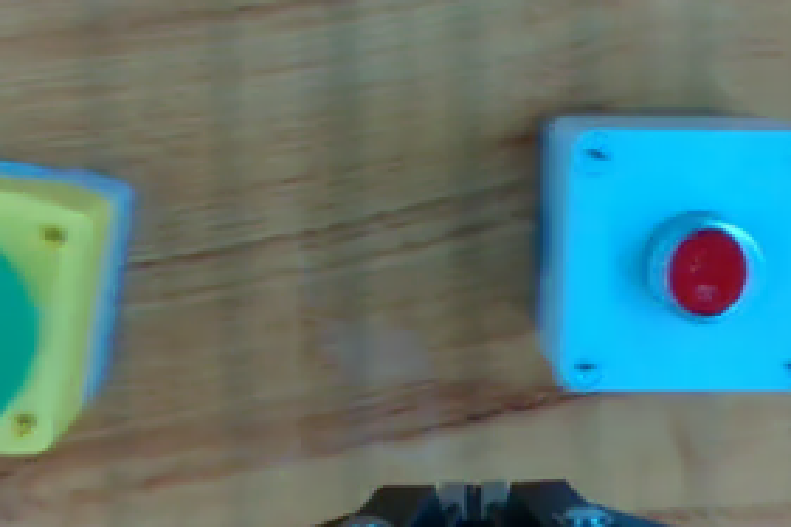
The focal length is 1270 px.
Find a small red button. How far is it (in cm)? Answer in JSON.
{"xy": [707, 263], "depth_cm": 34.3}
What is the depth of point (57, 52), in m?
0.41
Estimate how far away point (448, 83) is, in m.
0.43
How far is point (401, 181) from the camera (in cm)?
43.0
